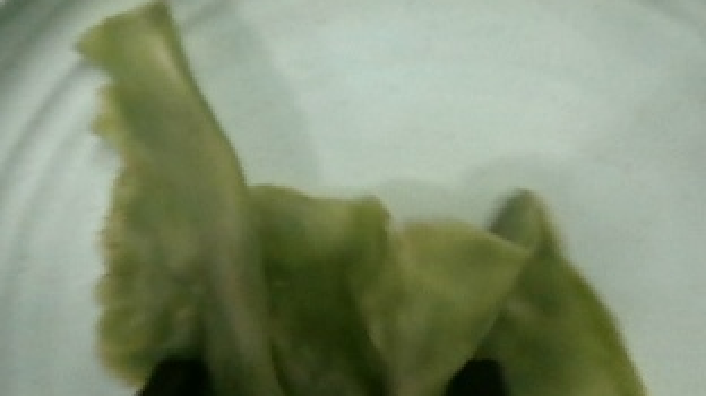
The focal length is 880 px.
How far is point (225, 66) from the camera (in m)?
0.145
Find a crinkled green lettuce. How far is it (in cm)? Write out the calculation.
Pixel: (331, 315)
Edges: (101, 344), (564, 260)
Size in pixels = √((564 - 101)² + (344 - 260)²) = 471 px
Actual size ≈ 8.0 cm
Distance from the camera = focal length × actual size / size in pixels = 880 × 8.0 / 471 = 14.9 cm
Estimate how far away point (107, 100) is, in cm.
14.2
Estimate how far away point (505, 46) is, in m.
0.145
